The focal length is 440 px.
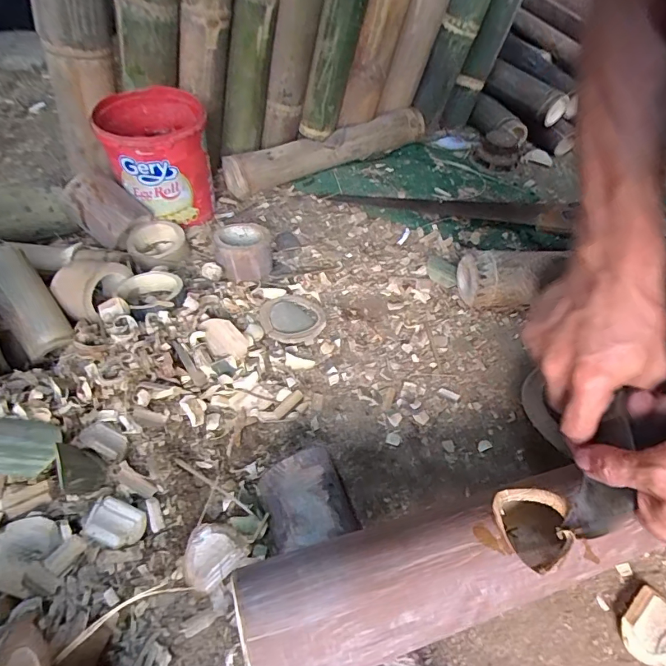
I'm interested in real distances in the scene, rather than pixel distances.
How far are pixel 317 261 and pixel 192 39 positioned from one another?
351 millimetres

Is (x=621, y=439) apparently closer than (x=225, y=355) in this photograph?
Yes

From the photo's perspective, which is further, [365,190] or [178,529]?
[365,190]

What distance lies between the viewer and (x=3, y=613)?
1.030ft

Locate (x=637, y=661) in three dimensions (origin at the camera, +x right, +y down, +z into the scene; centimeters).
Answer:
(24.6, 26.5, 35.3)

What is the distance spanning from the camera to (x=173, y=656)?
1.096ft

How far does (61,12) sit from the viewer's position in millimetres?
507

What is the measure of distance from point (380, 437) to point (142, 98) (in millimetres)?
560

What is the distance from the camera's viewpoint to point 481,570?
0.29m

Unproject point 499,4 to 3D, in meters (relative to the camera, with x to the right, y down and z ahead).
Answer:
(0.302, -0.597, 0.796)

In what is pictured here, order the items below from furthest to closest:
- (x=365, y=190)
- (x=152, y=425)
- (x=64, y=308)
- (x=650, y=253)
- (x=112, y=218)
1. (x=365, y=190)
2. (x=112, y=218)
3. (x=64, y=308)
4. (x=152, y=425)
5. (x=650, y=253)

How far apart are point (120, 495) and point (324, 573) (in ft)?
0.74

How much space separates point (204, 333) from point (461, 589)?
0.36 m

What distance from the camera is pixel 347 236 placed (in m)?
0.69

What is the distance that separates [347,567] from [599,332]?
0.22m

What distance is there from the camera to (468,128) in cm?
96.4

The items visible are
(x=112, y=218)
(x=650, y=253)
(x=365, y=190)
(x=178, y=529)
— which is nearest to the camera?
(x=650, y=253)

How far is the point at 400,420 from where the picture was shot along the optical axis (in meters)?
0.49

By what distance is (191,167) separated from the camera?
0.59m

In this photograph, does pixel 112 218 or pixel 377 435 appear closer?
pixel 377 435

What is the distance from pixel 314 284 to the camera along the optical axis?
1.966 ft

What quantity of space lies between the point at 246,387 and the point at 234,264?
16.4 cm

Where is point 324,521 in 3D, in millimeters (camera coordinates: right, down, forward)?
(-7, 157, 364)
